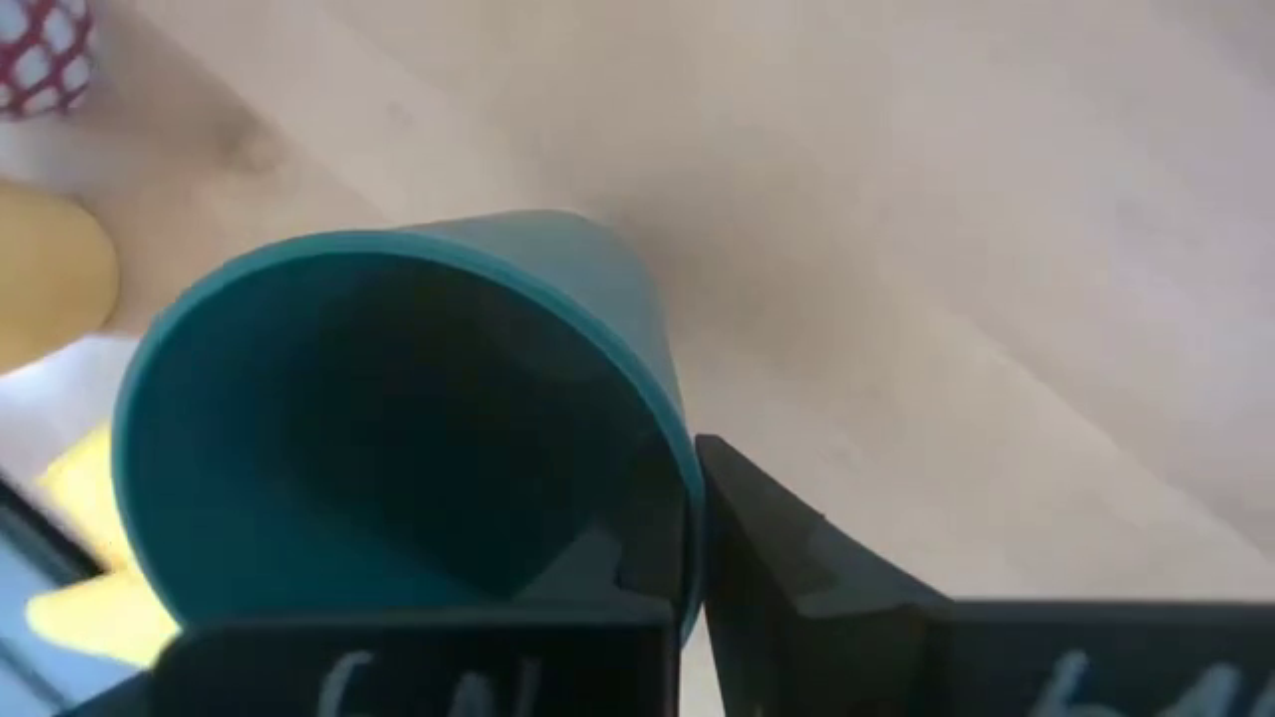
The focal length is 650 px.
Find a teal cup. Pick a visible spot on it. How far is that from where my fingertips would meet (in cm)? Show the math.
Where the fingertips would meet: pixel (702, 467), depth: about 10.9 cm
Teal cup: pixel (401, 399), depth: about 15.4 cm
Ahead = object depth - fingertip depth = 15.4 - 10.9 = 4.5 cm
Right of the fingertips: about -6.7 cm
Down from the fingertips: about -0.9 cm
Total distance = sqrt(ahead^2 + right^2 + down^2) = sqrt(4.5^2 + (-6.7)^2 + (-0.9)^2) = 8.1 cm
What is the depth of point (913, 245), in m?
0.195
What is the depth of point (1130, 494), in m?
0.195
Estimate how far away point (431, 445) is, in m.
0.158
